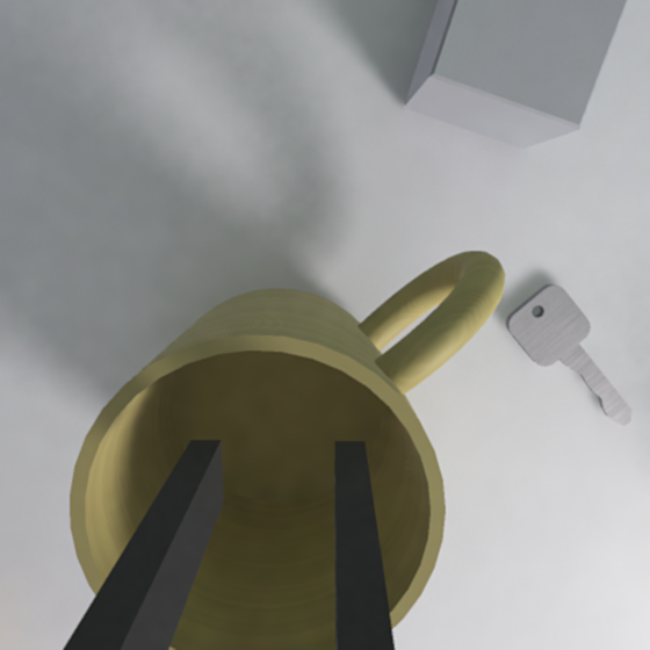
Please determine how far apart the block at (514,65) and the mug at (284,450) are.
A. 7.3 cm
B. 4.2 cm
C. 12.9 cm
D. 22.5 cm

C

What's the depth to the block at (514,65)?
A. 9.0 cm
B. 13.5 cm
C. 6.0 cm

B

Find out if the key at (563,345) is farther than 43 cm from the camera
A. No
B. Yes

A

